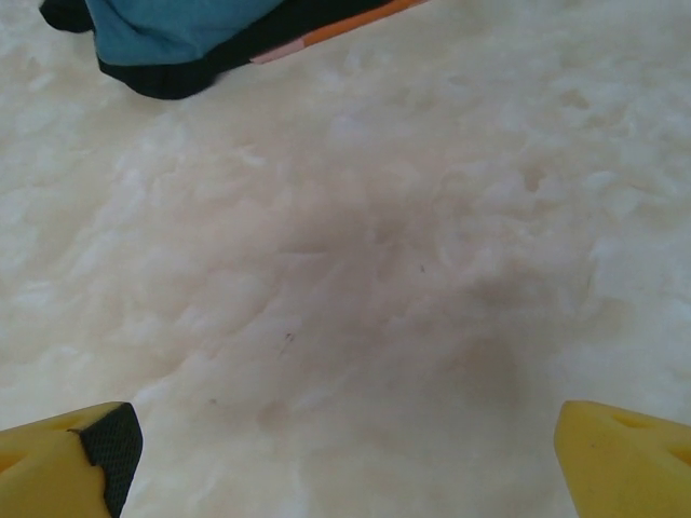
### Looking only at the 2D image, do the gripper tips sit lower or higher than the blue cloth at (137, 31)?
Lower.

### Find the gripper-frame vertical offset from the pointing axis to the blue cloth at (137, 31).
Up by 86 mm.

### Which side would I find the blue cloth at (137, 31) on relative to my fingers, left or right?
Left.

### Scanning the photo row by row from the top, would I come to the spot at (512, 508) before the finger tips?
No.

